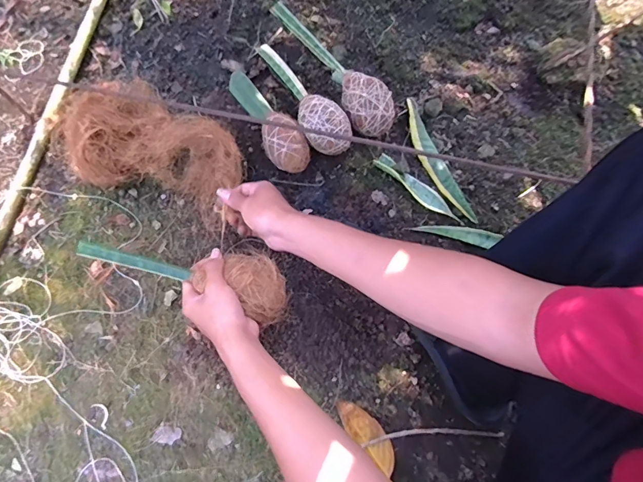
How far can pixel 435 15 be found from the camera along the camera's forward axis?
0.83 meters

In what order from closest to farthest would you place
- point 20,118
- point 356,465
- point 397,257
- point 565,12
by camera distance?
point 356,465, point 397,257, point 20,118, point 565,12

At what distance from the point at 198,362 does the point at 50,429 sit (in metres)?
0.23

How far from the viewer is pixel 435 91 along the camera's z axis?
77.2 centimetres

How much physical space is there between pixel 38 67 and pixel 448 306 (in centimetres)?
86.3

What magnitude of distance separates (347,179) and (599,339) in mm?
487

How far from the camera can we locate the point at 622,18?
86.9 cm

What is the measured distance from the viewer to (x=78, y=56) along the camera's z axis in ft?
2.41

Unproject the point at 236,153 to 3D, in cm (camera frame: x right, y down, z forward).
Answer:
(-13.8, -14.1, 65.1)

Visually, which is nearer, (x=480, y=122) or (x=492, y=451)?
(x=492, y=451)

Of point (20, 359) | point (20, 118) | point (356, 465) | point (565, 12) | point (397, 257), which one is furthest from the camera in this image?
point (565, 12)

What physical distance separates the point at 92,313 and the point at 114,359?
81 mm

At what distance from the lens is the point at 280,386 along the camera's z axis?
0.39 m

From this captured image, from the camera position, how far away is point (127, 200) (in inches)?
26.90

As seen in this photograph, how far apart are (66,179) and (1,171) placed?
0.406 ft

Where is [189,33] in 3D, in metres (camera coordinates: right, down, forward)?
(-0.261, -0.410, 0.795)

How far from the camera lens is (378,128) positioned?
27.44 inches

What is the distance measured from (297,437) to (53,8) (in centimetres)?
94.5

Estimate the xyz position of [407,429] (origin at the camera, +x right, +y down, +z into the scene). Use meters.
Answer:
(0.125, 0.278, 0.614)

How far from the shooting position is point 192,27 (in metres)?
0.80

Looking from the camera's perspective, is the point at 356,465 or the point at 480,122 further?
the point at 480,122

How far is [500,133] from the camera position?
2.473ft

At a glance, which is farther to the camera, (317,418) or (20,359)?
(20,359)
